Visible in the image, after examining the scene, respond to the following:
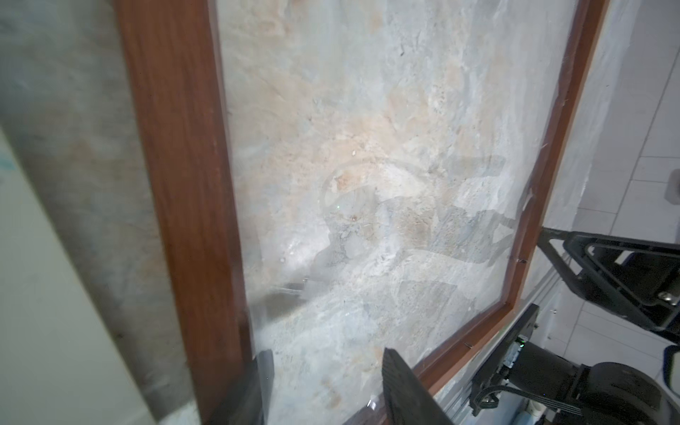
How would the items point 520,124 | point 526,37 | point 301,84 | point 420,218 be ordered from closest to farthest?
point 301,84 < point 420,218 < point 526,37 < point 520,124

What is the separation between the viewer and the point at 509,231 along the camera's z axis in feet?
0.84

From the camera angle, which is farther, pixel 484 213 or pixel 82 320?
pixel 484 213

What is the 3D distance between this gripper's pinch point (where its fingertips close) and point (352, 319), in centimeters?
4.3

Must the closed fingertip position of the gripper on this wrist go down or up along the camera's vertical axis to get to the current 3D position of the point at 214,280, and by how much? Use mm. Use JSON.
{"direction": "up", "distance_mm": 35}

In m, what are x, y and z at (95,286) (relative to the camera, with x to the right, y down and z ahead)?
(-0.061, 0.015, 0.061)

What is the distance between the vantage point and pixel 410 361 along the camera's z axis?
0.20m

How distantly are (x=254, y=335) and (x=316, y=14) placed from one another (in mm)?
114

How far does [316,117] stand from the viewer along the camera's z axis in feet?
0.29

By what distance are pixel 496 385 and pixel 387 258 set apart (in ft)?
1.03

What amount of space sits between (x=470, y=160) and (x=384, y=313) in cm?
11.7

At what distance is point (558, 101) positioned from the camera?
243mm

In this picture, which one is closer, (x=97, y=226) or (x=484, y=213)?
(x=97, y=226)

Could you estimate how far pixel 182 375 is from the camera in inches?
3.23

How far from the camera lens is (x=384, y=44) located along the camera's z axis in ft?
0.33

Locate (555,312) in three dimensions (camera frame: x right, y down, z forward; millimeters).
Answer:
(555, 202, 582)

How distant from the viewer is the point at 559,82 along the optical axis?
23.1cm

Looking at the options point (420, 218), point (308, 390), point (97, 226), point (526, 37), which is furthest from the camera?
point (526, 37)

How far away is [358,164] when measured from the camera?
108 mm

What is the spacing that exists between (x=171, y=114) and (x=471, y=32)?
0.16 m

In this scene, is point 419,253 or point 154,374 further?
point 419,253

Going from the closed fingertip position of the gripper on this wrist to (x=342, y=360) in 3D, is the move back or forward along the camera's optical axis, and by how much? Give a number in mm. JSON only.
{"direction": "forward", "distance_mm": 45}

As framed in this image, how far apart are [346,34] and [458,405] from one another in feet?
1.28

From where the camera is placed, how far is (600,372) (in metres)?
0.29

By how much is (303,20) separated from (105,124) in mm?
64

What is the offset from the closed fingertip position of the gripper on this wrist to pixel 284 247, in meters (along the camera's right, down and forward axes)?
(-0.018, -0.042, 0.002)

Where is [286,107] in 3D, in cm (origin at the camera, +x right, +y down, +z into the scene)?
(-1.5, -3.8, 8.2)
